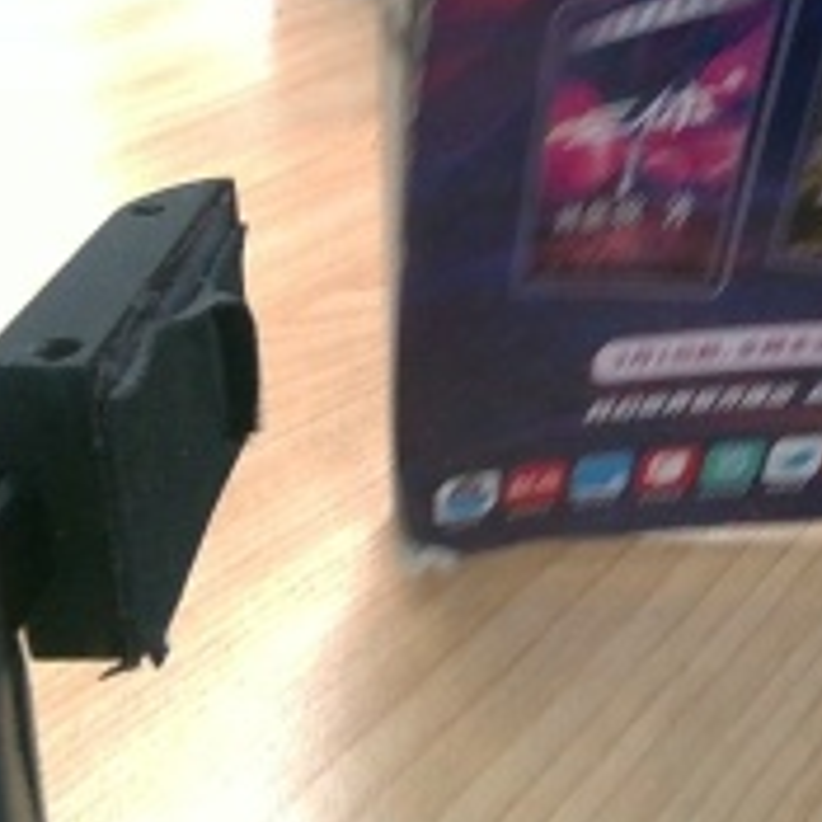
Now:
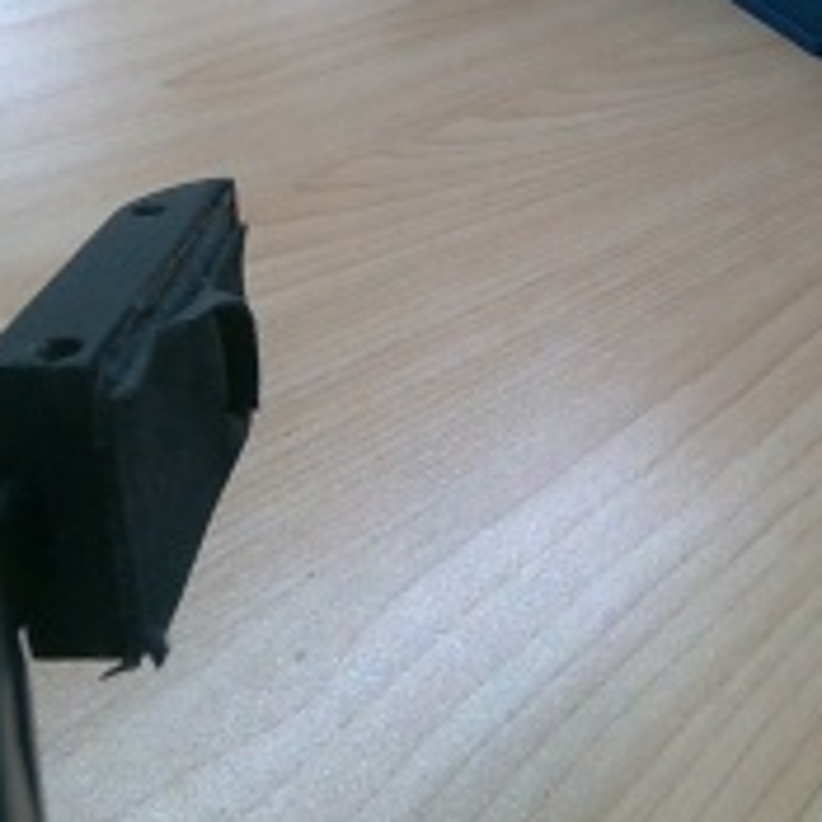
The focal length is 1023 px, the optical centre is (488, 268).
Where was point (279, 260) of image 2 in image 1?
hidden
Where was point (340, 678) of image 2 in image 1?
out of view
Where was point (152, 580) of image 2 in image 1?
on the gripper
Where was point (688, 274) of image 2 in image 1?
hidden
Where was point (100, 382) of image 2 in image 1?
on the gripper
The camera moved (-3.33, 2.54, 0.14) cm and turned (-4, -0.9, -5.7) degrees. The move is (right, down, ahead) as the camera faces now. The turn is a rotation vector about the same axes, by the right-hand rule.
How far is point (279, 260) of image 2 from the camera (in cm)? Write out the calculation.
Same point in image 1: hidden, so can't triangulate
Depth ≈ 24.9 cm
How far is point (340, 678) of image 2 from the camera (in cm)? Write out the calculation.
Same point in image 1: out of view, so can't triangulate
Depth ≈ 18.1 cm
